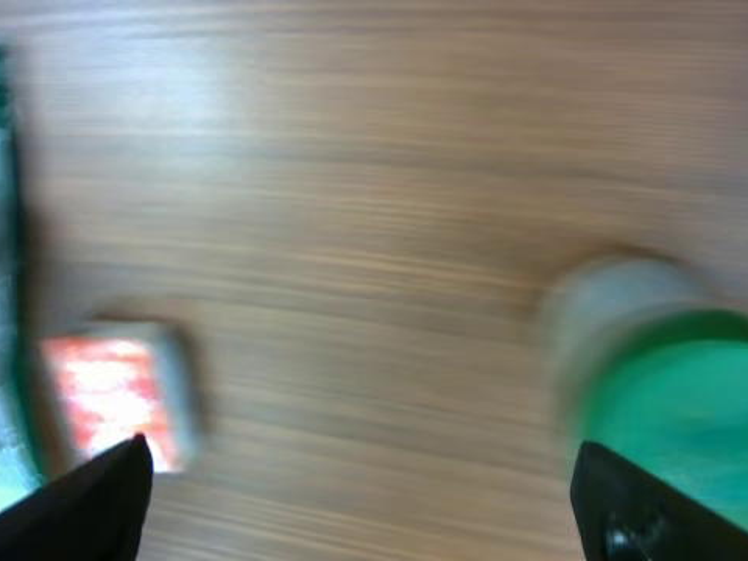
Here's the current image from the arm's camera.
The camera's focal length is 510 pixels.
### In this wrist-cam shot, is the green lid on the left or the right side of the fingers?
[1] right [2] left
[1]

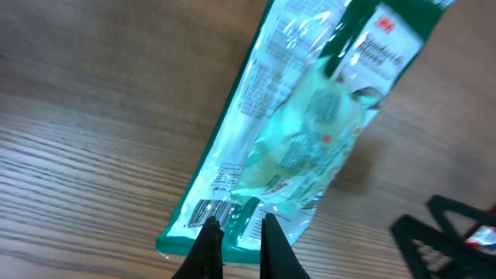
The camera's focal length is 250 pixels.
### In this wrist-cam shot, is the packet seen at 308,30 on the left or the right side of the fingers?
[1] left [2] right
[2]

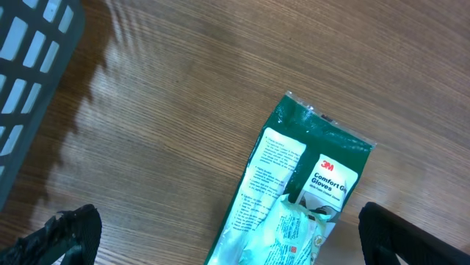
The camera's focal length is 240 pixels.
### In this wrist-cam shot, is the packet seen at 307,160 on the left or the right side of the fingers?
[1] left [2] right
[2]

